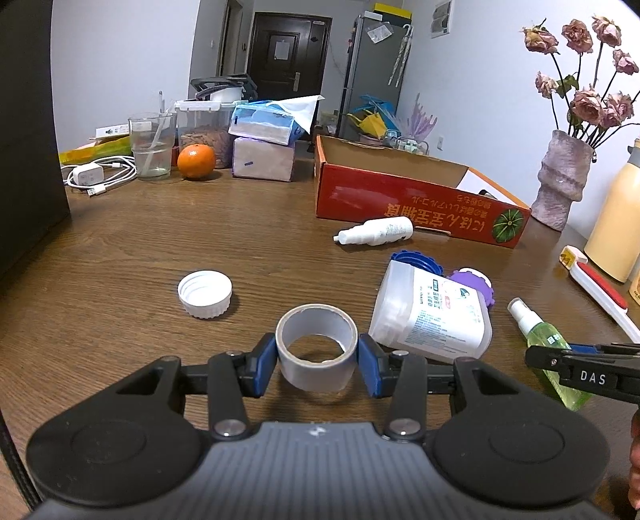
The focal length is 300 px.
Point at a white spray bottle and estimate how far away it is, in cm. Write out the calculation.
Position in the image: (376, 233)
Opposite edges: (371, 219), (375, 245)
Apparent size = sqrt((375 - 371)**2 + (245 - 219)**2) = 26 px
Real size ~ 2.9 cm
Depth = focal length * real size / apparent size = 300 * 2.9 / 26 = 33.5 cm
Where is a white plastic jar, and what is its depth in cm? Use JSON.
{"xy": [432, 316], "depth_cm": 18.4}
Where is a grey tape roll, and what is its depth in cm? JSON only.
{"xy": [316, 348], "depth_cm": 20.3}
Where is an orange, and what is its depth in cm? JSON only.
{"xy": [196, 161], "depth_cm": 42.8}
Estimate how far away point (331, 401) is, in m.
0.168
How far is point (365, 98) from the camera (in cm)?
244.7
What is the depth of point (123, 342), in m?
0.174
